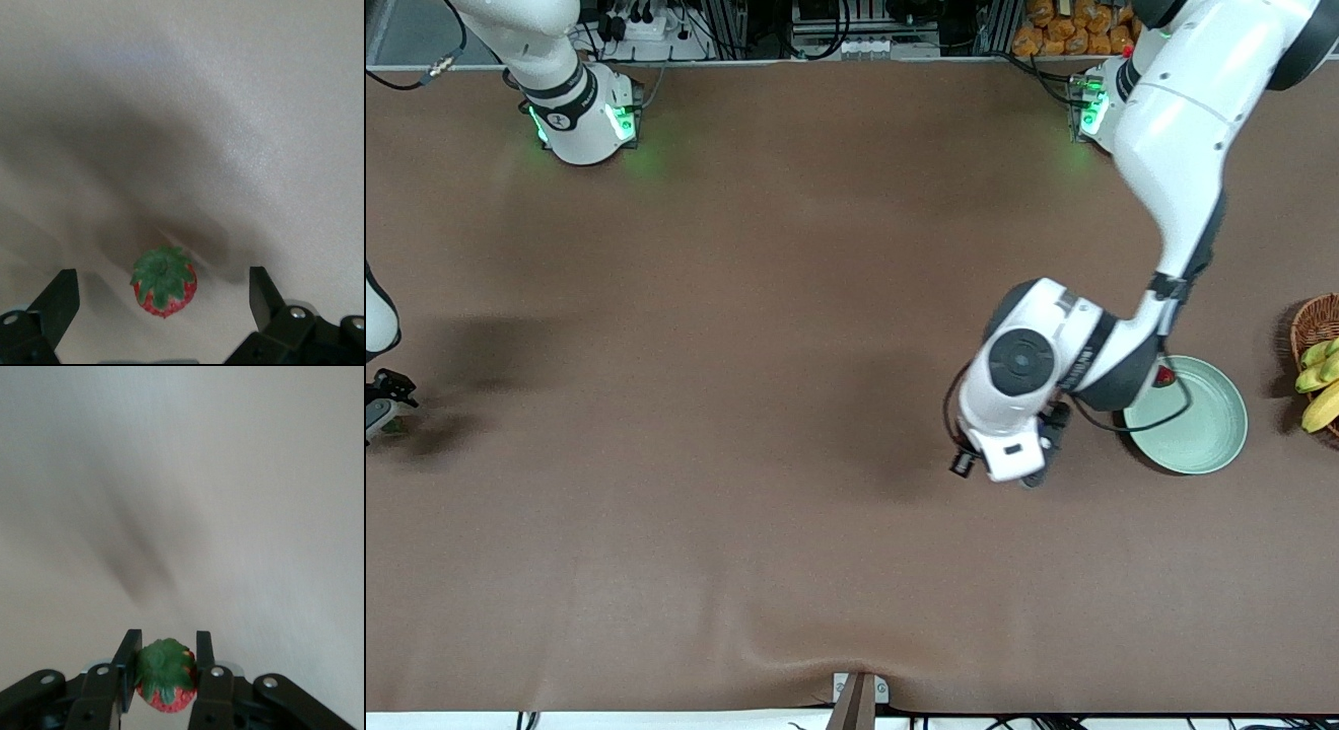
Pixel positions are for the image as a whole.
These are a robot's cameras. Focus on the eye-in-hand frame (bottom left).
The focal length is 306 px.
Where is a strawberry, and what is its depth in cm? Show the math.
Pixel: (166, 675)
Edges: (165, 639), (165, 712)
Size in the image = 712 - 639 = 73 px
Real size: about 3.0 cm
Depth = focal length * real size / size in the image = 306 * 3.0 / 73 = 12.6 cm
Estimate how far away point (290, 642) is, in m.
0.225
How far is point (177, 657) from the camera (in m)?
0.133
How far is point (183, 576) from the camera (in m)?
0.218
